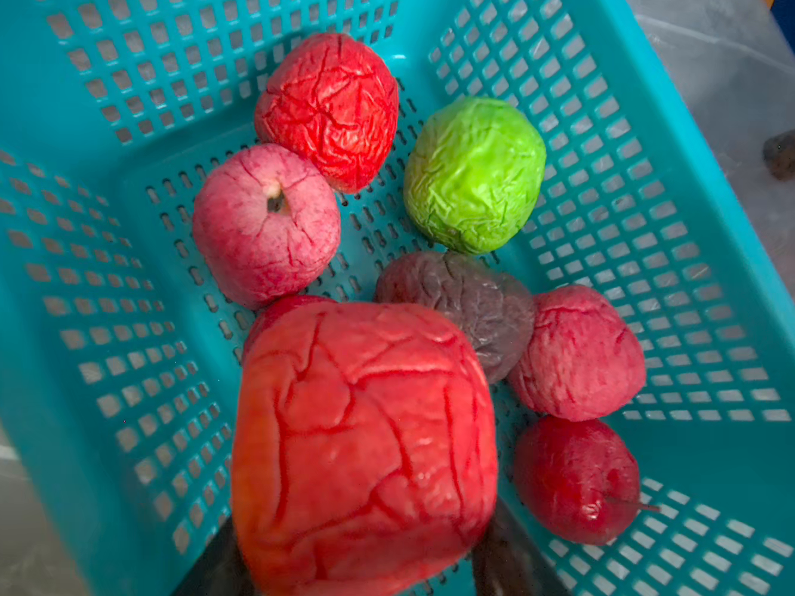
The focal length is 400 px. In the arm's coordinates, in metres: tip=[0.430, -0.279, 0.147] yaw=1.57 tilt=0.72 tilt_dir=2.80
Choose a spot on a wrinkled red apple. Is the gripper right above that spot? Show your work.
Wrinkled red apple: pixel (364, 451)
Where the gripper would land: (374, 508)
Gap right in the image ≈ -0.010 m
Gap up in the image ≈ 0.017 m
Image right, in the arm's axes = (cos(yaw), sin(yaw)) = (cos(1.57), sin(1.57)) = (0.001, 1.000)
Image up, in the arm's axes = (-sin(yaw), cos(yaw)) = (-1.000, 0.001)
Move = gap right · image right + gap up · image up = -0.010 · (0.001, 1.000) + 0.017 · (-1.000, 0.001) = (-0.017, -0.010) m
Goal = tip + move = (0.430, -0.279) + (-0.017, -0.010) = (0.413, -0.289) m
Length of the move = √((-0.017)² + (-0.010)²) = 0.01972 m
Lined up (within 0.02 m)? 0.01972 < 0.02, so yes
